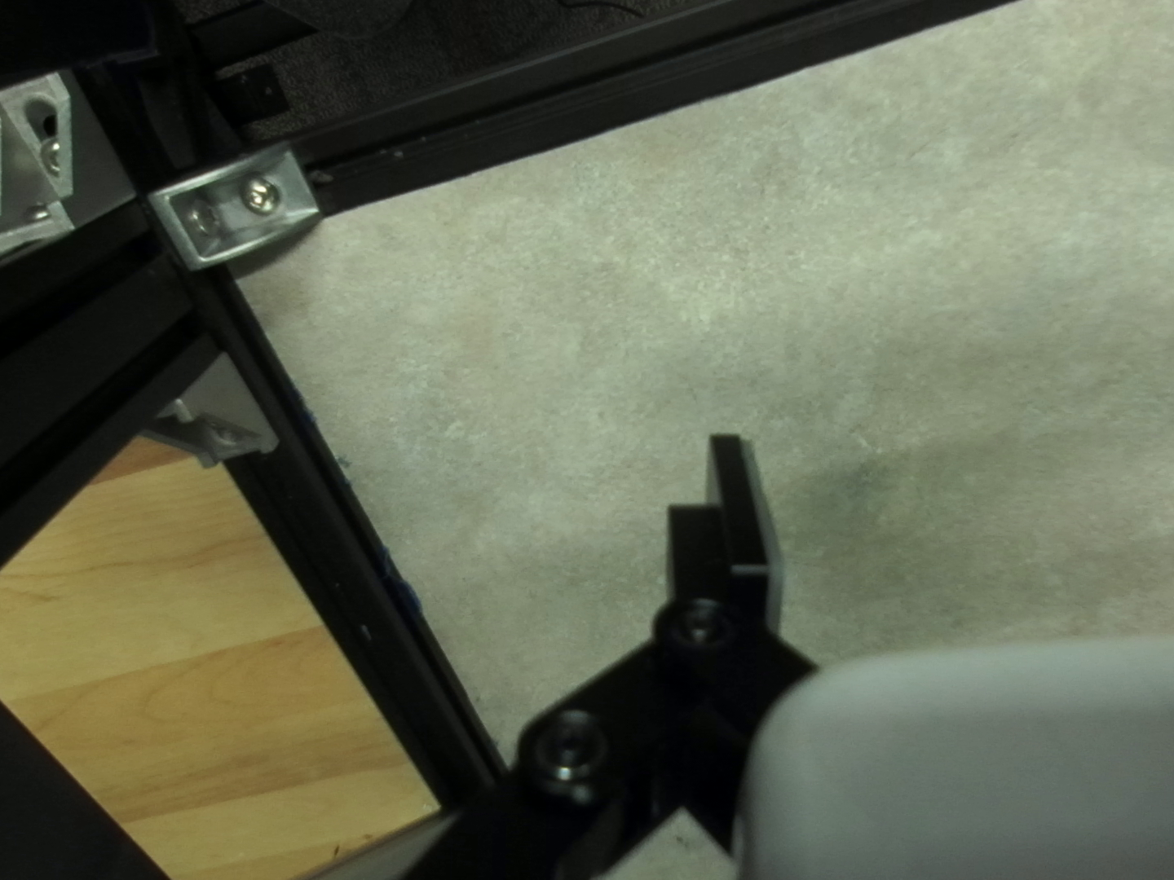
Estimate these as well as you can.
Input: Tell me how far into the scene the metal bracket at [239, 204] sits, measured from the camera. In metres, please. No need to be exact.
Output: Looks like 0.21 metres.
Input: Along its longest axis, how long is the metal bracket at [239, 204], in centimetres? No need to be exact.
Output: About 3 centimetres.
